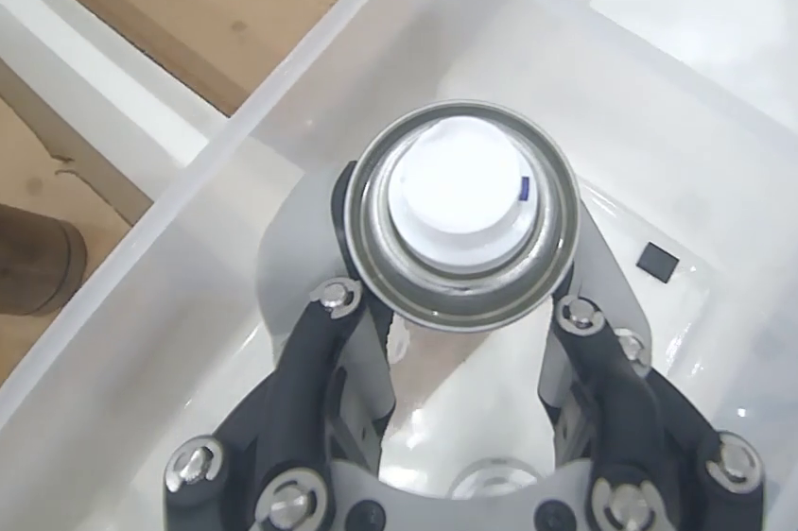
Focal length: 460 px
Sorting by position in the frame with the lowest in the image listed first, which of the dark cylinder @ (34, 270) or the white cap @ (462, 187) comes first?
A) the white cap B) the dark cylinder
Answer:
B)
Moving your eyes upward from the bottom of the picture, which do you hit first: the white cap @ (462, 187) or the dark cylinder @ (34, 270)?
A) the white cap B) the dark cylinder
Answer:
B)
Would a coin placed midway between the white cap @ (462, 187) and the dark cylinder @ (34, 270) be on the left of the dark cylinder @ (34, 270) in the photo?
A) no B) yes
Answer:
A)
Suppose a depth sensor read the dark cylinder @ (34, 270) as exactly as far away as the white cap @ (462, 187), and the reading for the white cap @ (462, 187) was accurate. Was the reading for the dark cylinder @ (34, 270) too high or too low?
A) too low B) too high
Answer:
A)
If the dark cylinder @ (34, 270) and the white cap @ (462, 187) traded places, would the dark cylinder @ (34, 270) end up to the right or left of the white cap @ (462, 187)?
A) right B) left
Answer:
A)
